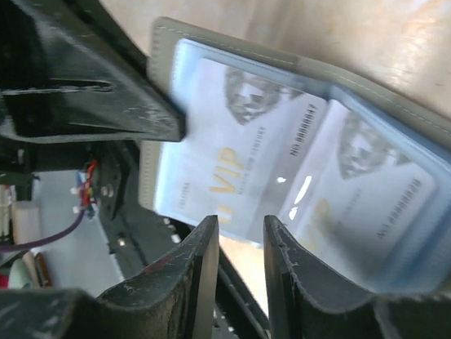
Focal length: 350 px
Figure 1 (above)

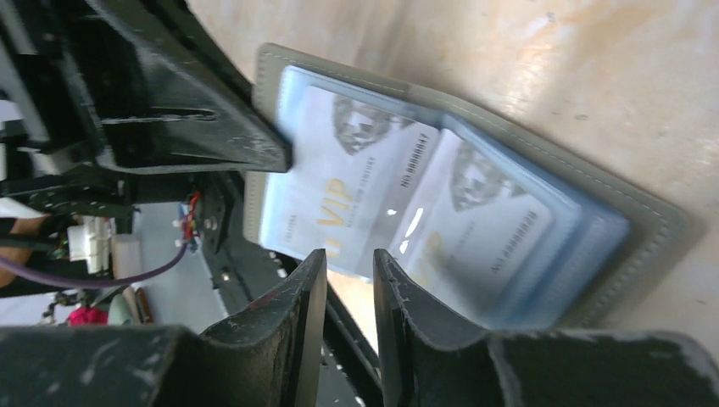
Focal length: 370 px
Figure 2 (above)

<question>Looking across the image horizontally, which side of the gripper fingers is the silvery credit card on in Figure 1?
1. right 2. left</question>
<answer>1. right</answer>
